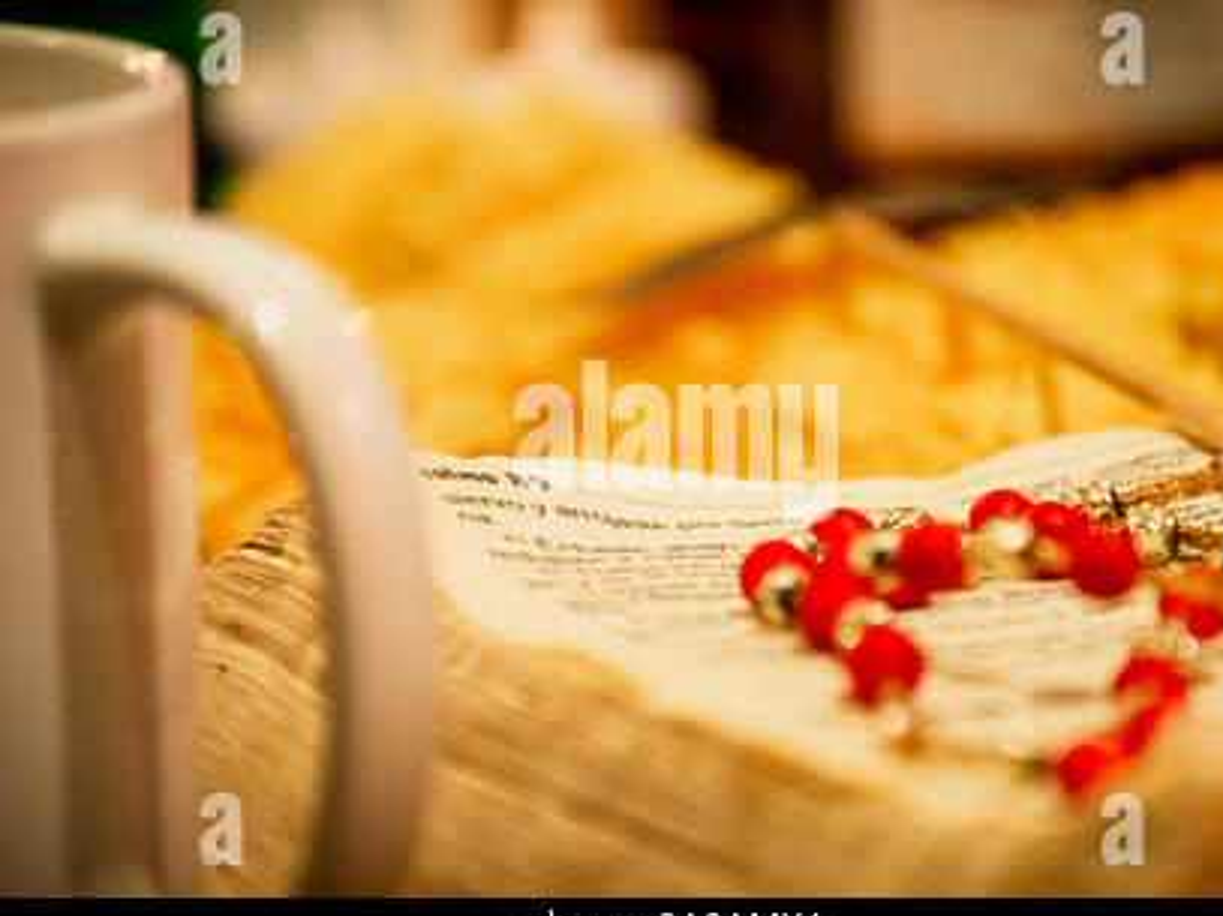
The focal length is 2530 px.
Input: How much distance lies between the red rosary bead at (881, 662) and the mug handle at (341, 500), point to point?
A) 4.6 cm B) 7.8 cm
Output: B
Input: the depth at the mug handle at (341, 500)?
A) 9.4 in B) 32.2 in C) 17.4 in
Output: A
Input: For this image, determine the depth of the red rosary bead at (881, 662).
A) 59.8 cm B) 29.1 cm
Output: B
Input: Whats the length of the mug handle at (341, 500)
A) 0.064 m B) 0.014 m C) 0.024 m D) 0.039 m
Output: A
